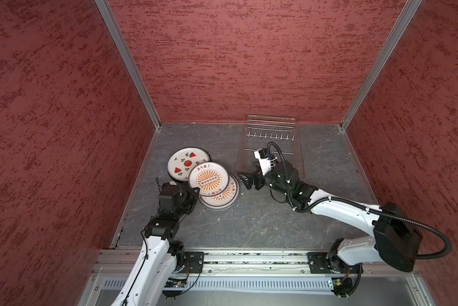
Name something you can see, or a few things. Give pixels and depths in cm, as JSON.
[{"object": "aluminium base rail", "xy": [215, 263], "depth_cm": 76.5}]
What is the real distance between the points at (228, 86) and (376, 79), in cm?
77.4
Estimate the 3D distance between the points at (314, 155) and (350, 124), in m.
0.36
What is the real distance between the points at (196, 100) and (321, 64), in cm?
69.5
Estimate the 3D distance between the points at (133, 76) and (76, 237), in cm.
73.9
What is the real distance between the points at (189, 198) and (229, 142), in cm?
49.3
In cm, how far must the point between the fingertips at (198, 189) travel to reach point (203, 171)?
9.5
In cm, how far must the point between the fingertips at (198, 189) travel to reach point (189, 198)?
10.3
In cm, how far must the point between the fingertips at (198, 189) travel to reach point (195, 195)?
11.4
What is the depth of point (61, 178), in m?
0.60
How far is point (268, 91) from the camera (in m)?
1.09
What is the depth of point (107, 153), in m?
0.81
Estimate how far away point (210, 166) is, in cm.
92.1
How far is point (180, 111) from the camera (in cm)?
121.4
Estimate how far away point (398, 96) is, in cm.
85.8
